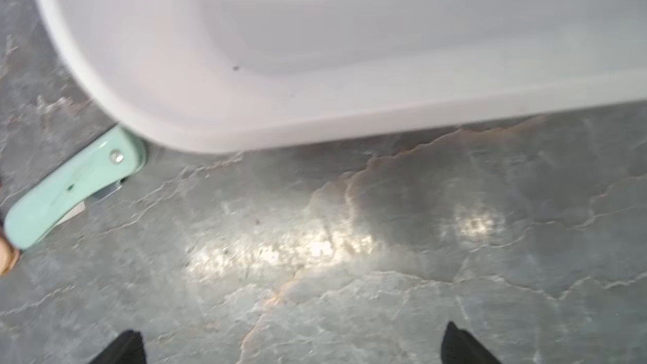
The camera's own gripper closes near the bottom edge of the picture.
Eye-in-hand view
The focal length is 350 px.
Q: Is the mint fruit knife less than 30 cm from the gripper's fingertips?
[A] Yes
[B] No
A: A
